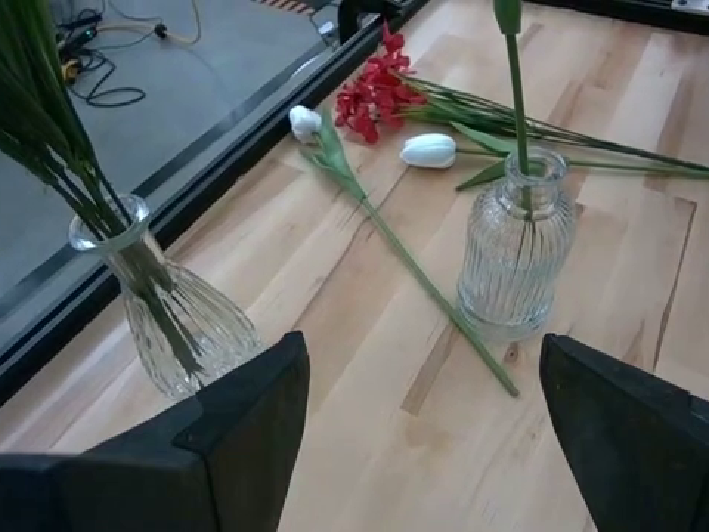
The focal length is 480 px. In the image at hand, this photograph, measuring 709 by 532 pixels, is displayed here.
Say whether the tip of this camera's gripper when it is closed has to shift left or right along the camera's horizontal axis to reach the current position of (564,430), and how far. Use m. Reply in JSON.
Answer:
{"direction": "right", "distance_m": 0.025}

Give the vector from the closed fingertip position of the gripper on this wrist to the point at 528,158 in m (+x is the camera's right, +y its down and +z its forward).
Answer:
(0.072, -0.075, 0.131)

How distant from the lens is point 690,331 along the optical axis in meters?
0.303

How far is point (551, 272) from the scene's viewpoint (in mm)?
273

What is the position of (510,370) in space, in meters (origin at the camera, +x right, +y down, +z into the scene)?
(0.101, 0.067, 0.302)

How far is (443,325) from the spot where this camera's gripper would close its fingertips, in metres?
0.224

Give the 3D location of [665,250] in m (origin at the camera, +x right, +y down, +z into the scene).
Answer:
(0.234, -0.012, 0.344)

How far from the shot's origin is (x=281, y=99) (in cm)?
47.8

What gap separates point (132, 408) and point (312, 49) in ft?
7.106

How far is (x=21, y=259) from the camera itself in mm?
1592

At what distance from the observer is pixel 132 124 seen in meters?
1.971

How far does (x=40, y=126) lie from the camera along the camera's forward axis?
161 millimetres

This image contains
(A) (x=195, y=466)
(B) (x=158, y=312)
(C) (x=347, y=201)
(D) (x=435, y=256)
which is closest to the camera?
(A) (x=195, y=466)

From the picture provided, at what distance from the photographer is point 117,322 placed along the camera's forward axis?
1.173ft

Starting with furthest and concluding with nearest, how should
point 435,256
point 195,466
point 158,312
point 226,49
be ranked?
point 226,49, point 435,256, point 158,312, point 195,466

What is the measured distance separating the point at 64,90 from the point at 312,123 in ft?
0.934

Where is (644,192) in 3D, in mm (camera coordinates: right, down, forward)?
(241, -61, 381)

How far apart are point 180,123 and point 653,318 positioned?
1958mm

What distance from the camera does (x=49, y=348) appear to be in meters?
0.341

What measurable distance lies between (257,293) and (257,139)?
0.163 metres

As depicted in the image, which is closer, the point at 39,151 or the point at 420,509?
the point at 39,151

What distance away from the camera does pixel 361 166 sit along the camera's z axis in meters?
0.435

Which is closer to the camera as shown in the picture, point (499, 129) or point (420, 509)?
point (420, 509)

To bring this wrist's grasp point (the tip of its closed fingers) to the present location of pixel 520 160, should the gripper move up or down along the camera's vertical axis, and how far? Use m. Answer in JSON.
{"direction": "up", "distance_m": 0.073}

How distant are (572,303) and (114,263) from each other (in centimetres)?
28.2

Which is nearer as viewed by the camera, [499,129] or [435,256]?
[435,256]

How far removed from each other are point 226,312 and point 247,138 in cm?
21.9
